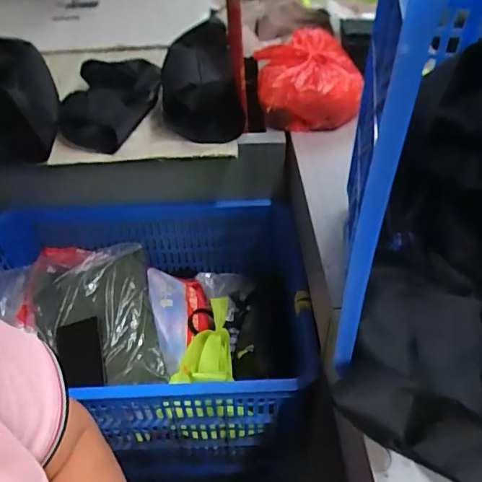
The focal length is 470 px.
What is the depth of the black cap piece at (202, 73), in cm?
85.9
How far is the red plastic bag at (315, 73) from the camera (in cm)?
92.6
